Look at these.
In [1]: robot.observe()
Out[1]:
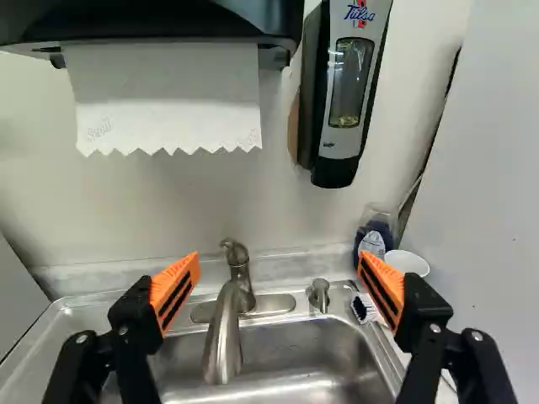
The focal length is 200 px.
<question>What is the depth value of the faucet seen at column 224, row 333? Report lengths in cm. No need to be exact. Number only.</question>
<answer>26</answer>
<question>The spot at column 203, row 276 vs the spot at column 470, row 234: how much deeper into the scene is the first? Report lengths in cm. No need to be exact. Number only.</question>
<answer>20</answer>
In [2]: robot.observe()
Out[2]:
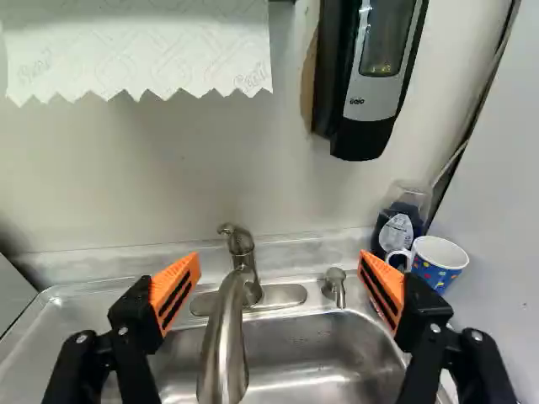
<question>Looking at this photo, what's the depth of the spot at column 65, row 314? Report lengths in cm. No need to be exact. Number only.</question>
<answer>46</answer>
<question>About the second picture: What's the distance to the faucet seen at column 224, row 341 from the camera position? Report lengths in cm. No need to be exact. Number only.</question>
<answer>20</answer>
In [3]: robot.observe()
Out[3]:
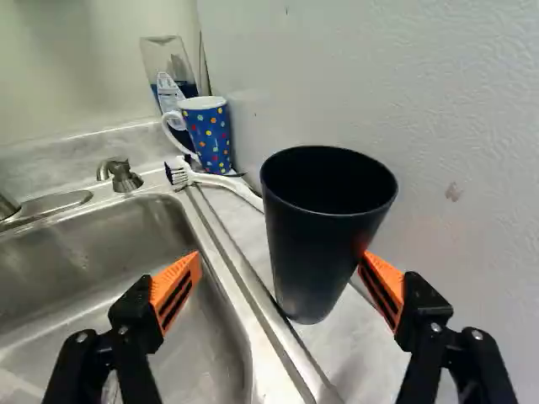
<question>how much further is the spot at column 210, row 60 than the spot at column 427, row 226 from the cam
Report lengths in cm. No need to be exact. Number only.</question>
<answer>24</answer>
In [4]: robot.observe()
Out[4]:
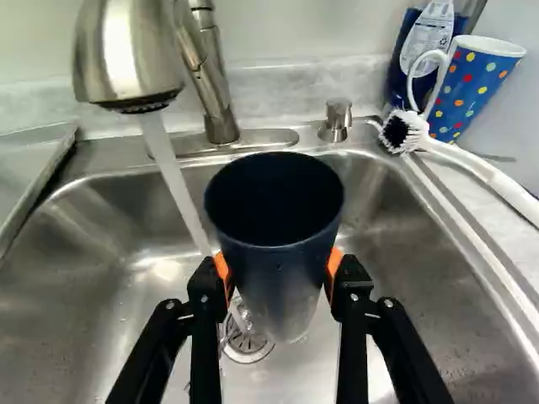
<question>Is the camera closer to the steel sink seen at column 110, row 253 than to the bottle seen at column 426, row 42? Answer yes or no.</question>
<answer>No</answer>
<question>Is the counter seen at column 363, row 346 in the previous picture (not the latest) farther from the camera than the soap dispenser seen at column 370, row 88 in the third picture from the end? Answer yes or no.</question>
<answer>No</answer>
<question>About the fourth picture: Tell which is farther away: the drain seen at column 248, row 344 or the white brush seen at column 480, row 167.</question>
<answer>drain</answer>
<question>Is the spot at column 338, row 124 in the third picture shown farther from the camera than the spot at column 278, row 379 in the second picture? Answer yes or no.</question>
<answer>No</answer>
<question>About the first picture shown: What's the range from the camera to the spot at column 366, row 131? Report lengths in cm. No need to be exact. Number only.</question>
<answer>36</answer>
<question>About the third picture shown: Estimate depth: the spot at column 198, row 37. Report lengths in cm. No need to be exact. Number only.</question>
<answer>41</answer>
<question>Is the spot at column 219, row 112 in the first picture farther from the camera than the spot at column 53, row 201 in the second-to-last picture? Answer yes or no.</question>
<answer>No</answer>
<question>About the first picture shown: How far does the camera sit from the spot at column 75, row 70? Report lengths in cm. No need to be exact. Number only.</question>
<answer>20</answer>
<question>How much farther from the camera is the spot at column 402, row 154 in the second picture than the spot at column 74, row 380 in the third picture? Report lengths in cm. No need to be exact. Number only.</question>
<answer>34</answer>
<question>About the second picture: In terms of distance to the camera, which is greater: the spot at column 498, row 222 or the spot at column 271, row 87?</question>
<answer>spot at column 498, row 222</answer>
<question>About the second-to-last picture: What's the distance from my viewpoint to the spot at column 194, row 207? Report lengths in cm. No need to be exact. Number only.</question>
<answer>37</answer>
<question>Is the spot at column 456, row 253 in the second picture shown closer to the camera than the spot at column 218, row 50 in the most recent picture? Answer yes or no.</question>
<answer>No</answer>
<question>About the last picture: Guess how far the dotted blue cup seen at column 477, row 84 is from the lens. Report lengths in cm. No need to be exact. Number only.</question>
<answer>26</answer>
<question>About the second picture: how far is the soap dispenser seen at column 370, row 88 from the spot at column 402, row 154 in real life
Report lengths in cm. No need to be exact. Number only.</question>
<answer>21</answer>
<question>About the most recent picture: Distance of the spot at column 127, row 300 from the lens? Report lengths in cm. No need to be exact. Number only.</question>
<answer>38</answer>
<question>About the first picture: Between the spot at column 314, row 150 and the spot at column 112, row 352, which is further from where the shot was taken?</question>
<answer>spot at column 314, row 150</answer>
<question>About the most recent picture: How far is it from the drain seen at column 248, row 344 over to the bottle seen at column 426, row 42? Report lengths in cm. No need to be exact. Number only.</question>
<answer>57</answer>
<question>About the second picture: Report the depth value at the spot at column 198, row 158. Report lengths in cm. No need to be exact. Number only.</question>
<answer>38</answer>
